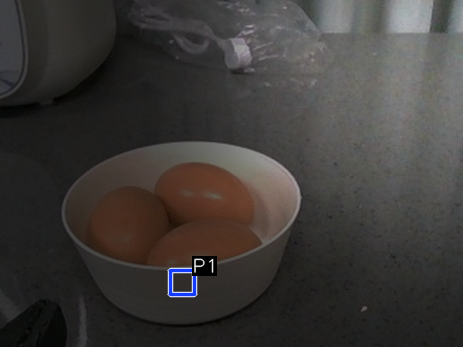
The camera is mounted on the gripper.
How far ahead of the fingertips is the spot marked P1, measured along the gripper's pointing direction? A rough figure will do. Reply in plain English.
11 centimetres in the pointing direction.
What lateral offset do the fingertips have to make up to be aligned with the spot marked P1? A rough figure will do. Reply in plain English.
My estimate is 3 centimetres left.
